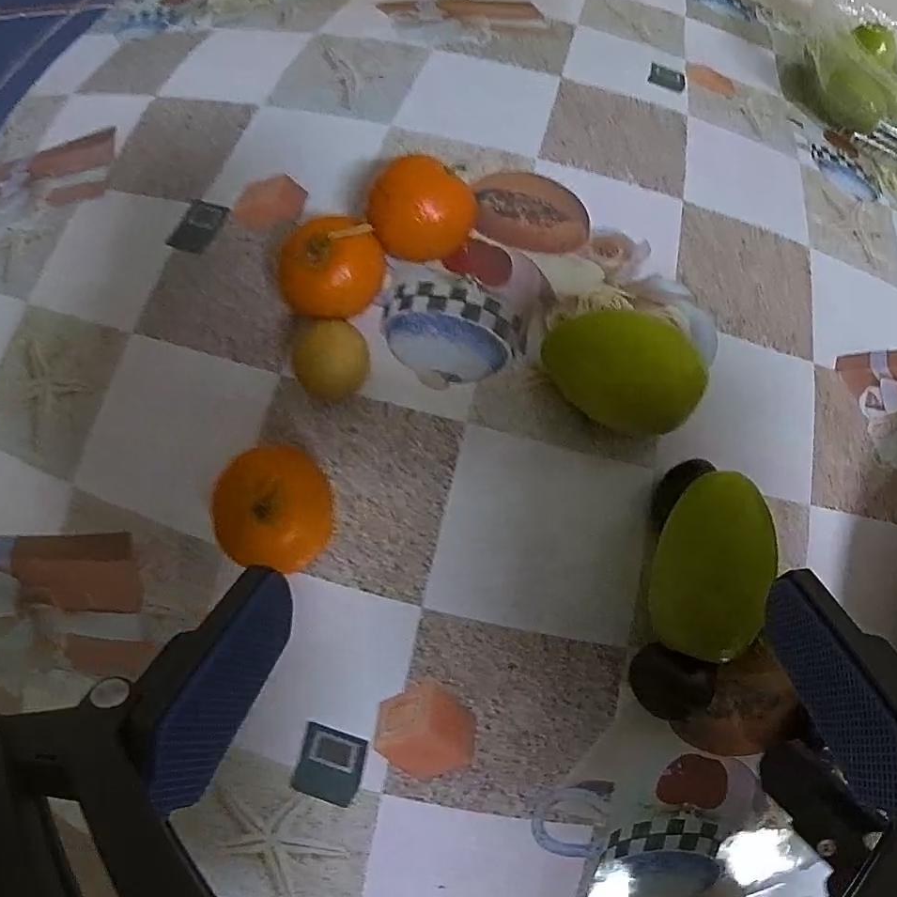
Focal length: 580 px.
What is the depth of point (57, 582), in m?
0.143
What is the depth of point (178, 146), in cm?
21.2
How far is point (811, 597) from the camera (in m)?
0.093
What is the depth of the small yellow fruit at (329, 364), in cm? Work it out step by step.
True span ≈ 2.6 cm
Opposite edges: (328, 402), (331, 319)
Apparent span = √((331 - 328)² + (402 - 319)²) = 83 px
Distance = focal length · true span / apparent span = 580 · 2.6 / 83 = 18.2 cm
